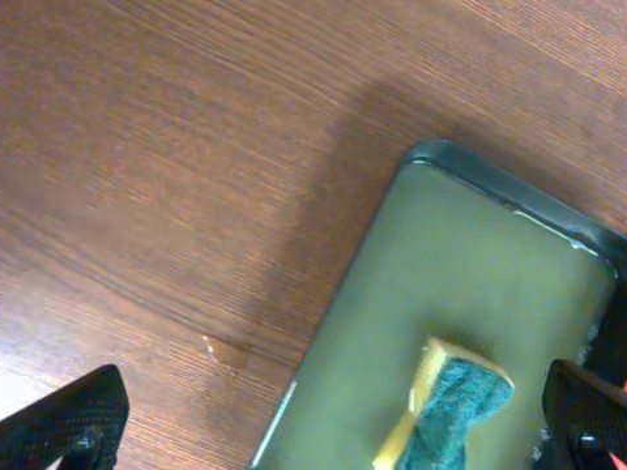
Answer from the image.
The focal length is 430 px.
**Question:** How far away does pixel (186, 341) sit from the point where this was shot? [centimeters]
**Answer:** 27.4

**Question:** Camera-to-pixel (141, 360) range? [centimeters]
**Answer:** 27.3

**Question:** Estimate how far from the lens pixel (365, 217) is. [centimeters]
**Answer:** 27.9

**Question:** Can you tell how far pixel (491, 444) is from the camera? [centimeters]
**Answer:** 28.0

